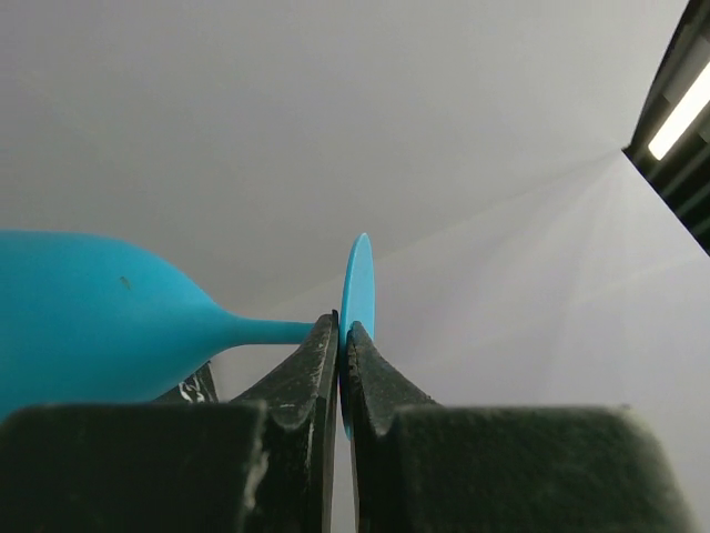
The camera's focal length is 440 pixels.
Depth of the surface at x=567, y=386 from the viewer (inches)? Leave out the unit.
29.4
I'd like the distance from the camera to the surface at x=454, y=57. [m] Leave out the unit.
0.512
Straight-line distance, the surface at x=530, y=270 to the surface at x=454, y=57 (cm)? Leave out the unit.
46.0
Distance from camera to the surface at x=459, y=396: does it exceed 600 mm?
Yes.
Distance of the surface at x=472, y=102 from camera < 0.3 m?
No.
